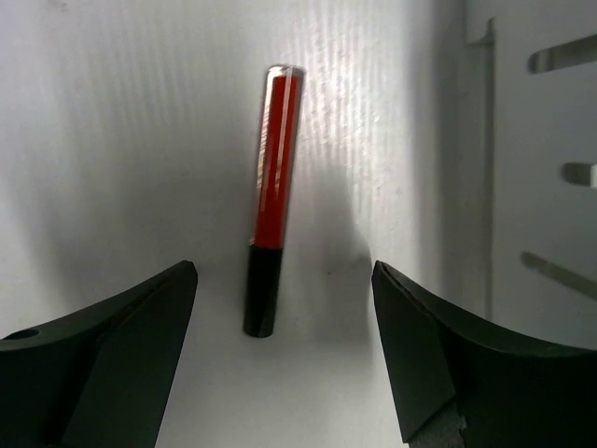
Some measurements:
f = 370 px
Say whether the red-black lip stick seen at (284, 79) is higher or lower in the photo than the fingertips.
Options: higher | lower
higher
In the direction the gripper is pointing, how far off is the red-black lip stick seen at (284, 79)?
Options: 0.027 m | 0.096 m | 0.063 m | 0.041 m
0.041 m
